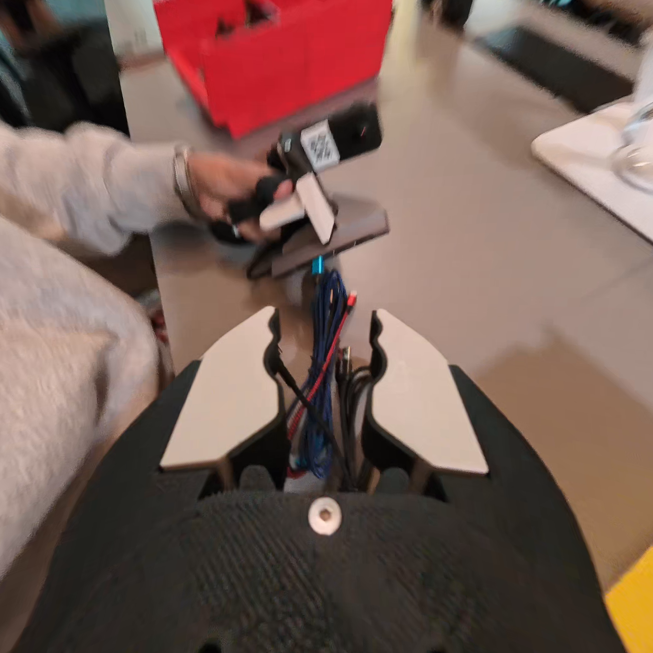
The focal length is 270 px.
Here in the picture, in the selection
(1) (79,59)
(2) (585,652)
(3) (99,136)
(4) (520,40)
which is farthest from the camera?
(1) (79,59)

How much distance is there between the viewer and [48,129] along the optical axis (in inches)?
31.80

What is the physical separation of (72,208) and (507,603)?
40.3 centimetres

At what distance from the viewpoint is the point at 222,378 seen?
86mm

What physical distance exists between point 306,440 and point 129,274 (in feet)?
1.282

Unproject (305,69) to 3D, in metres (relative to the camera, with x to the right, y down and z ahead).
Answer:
(-0.029, -0.355, 0.379)

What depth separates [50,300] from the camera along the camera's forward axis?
0.720 feet

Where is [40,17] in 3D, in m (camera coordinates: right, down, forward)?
(-1.175, -1.271, 1.126)

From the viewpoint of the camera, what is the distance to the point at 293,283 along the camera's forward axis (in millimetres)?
292

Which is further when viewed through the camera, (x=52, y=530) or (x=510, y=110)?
(x=510, y=110)

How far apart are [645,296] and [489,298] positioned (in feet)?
0.445

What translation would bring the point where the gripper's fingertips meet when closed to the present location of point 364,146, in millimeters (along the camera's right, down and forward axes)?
(40, -184, 145)

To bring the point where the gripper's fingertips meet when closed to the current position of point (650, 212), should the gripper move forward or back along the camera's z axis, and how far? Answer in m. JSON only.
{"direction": "forward", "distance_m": 0.140}

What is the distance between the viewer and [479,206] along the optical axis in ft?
1.031

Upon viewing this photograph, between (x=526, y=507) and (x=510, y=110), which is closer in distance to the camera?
(x=526, y=507)

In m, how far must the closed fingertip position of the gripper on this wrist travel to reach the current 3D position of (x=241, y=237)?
0.195

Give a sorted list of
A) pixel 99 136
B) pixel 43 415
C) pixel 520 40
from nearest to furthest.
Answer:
pixel 43 415
pixel 99 136
pixel 520 40

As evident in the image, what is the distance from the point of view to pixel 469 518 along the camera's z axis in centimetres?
5.1

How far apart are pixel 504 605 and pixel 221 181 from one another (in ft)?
1.023

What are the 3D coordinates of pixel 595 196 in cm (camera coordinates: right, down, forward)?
(29.5, -14.3, 30.1)

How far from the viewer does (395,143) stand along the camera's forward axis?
14.72 inches

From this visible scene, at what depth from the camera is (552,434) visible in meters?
0.210

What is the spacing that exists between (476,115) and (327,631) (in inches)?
20.74

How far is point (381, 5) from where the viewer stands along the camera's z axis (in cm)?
36.3

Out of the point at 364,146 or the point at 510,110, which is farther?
the point at 510,110

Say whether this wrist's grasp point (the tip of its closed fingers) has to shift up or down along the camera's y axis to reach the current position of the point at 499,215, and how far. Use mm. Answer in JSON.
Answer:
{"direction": "up", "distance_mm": 117}

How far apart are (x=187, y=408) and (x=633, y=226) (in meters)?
0.428
